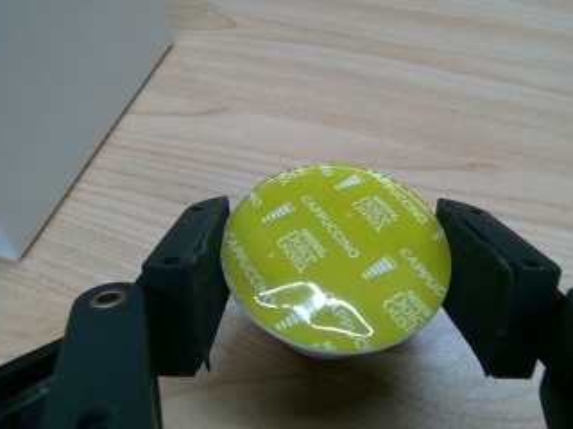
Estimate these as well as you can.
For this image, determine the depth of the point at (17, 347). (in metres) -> 0.118 meters
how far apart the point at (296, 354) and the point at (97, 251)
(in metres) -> 0.076 meters
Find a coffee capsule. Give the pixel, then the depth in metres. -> (337, 260), 0.077 meters
